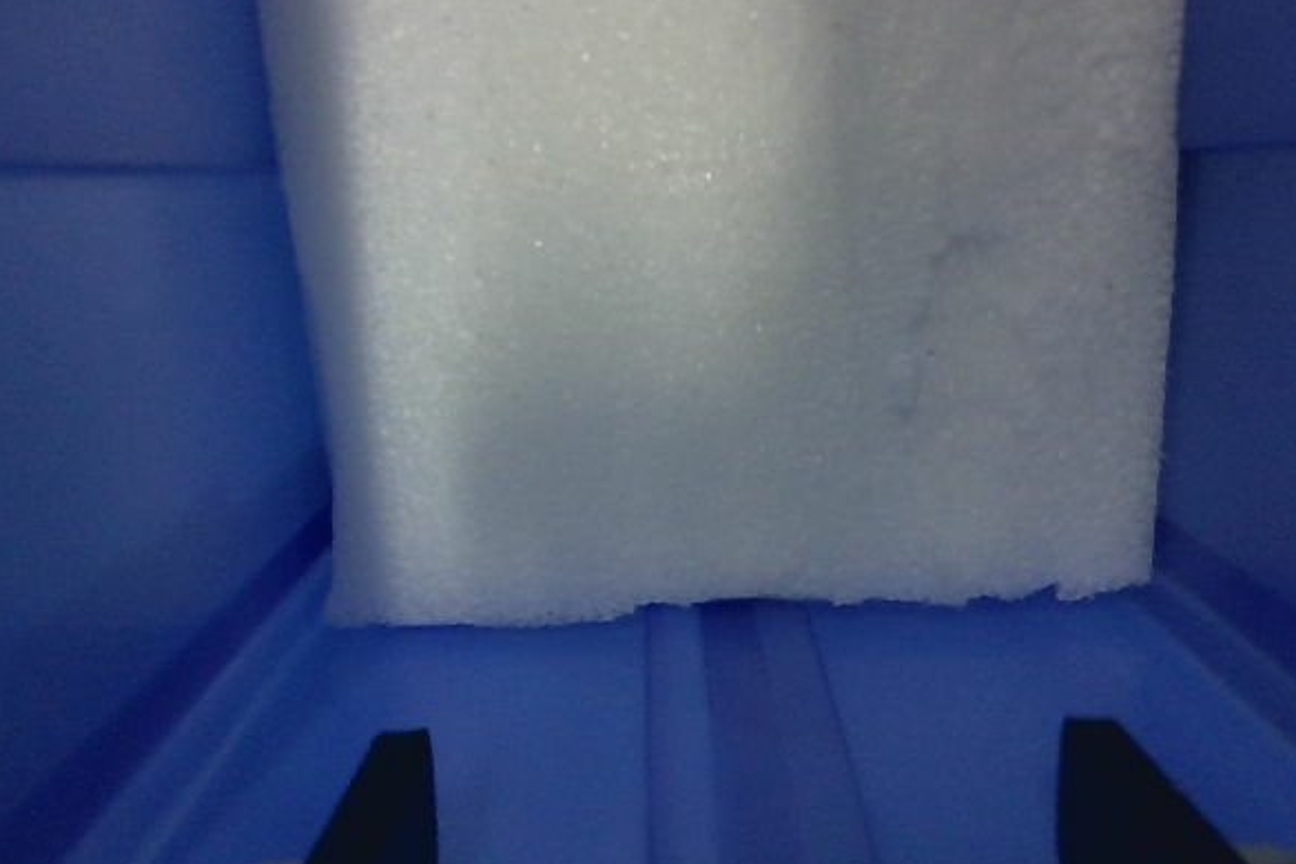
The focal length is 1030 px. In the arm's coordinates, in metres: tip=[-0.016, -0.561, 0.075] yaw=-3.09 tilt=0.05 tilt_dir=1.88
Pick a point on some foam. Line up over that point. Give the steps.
Foam: at (721, 224)
Going straight down, the gripper lands at: (736, 746)
Gap right in the image ≈ 0.001 m
Gap up in the image ≈ 0.081 m
Image right, in the arm's axes = (cos(yaw), sin(yaw)) = (cos(-3.09), sin(-3.09)) = (-0.999, -0.052)
Image up, in the arm's axes = (-sin(yaw), cos(yaw)) = (0.052, -0.999)
Move = gap right × image right + gap up × image up = 0.001 × (-0.999, -0.052) + 0.081 × (0.052, -0.999) = (0.003, -0.081) m
New position = tip + move = (-0.016, -0.561) + (0.003, -0.081) = (-0.013, -0.642) m
Distance to move = √(0.003² + (-0.081)²) = 0.081 m
Lined up to begin with (within 0.02 m)? 0.081 ≥ 0.02, so no
